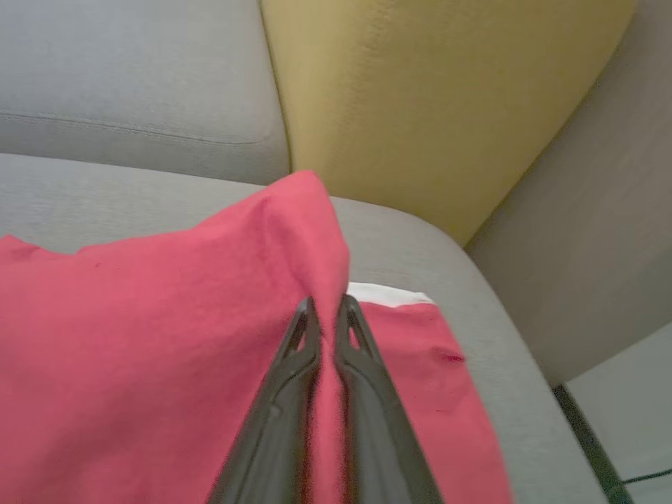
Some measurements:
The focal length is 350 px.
The segment joining the surface at column 521, row 188 and the surface at column 488, row 152 has a length of 120 mm.
The surface at column 33, row 89 and the surface at column 544, row 50 sit about 536 mm from each other.
In camera coordinates, the surface at column 521, row 188 has a depth of 513 mm.
Looking through the camera, the surface at column 544, row 50 is about 353 mm away.
The scene depth at the surface at column 488, row 152 is 432 mm.
The surface at column 661, row 175 lies at roughly 370 mm from the camera.
